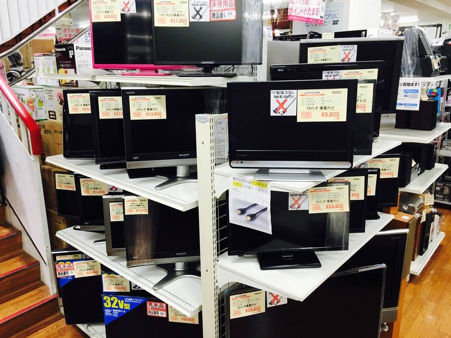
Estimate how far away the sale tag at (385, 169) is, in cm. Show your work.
Edges: (367, 166), (399, 165)
Real size ≈ 15.3 cm
Size in pixels = √((399 - 367)² + (166 - 165)²) = 32 px
Focal length ≈ 380 px
Distance from the camera = focal length · real size / size in pixels = 380 · 15.3 / 32 = 181.7 cm
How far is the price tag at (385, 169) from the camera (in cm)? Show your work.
Edges: (367, 166), (399, 165)
Real size ≈ 15.3 cm
Size in pixels = √((399 - 367)² + (166 - 165)²) = 32 px
Distance from the camera = focal length · real size / size in pixels = 380 · 15.3 / 32 = 181.7 cm
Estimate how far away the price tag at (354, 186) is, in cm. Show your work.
Edges: (330, 180), (365, 180)
Real size ≈ 14.0 cm
Size in pixels = 365 - 330 = 35 px
Distance from the camera = focal length · real size / size in pixels = 380 · 14.0 / 35 = 152.0 cm
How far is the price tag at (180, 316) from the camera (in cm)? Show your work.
Edges: (167, 313), (198, 317)
Real size ≈ 16.0 cm
Size in pixels = √((198 - 167)² + (317 - 313)²) = 31 px
Distance from the camera = focal length · real size / size in pixels = 380 · 16.0 / 31 = 196.1 cm
